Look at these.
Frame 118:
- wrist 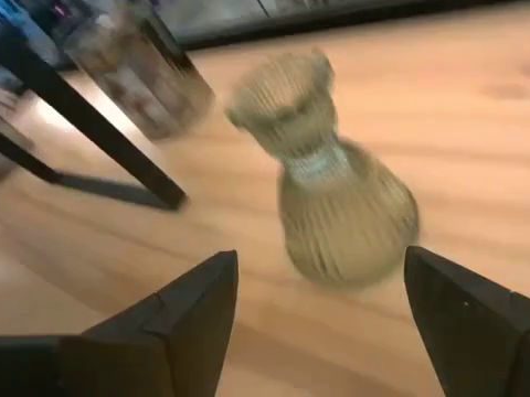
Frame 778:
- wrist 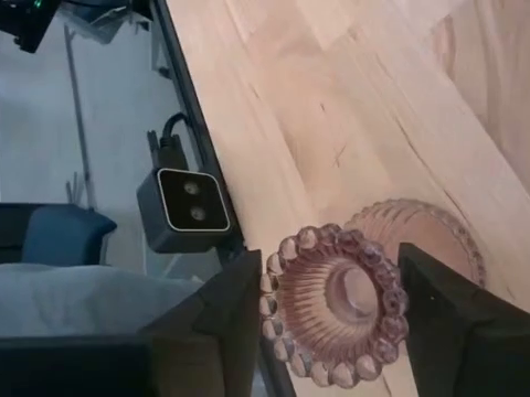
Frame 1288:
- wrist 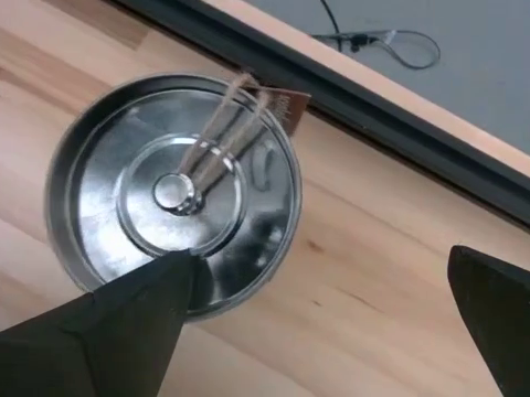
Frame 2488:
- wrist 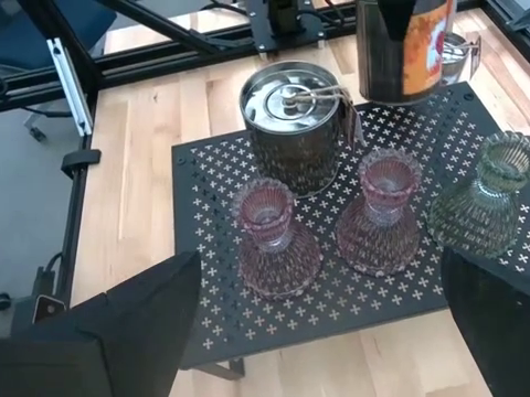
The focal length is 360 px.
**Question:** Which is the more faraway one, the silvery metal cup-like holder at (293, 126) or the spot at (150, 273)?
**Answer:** The silvery metal cup-like holder at (293, 126)

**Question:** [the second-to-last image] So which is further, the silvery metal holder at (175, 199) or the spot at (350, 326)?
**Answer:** The spot at (350, 326)

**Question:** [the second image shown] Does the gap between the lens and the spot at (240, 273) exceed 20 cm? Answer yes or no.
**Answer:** No

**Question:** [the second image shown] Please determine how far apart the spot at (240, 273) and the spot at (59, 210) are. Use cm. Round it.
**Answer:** 117 cm

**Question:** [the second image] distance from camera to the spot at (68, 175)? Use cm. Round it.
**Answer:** 228 cm

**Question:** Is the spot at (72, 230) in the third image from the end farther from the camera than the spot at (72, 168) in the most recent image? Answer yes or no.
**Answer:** Yes

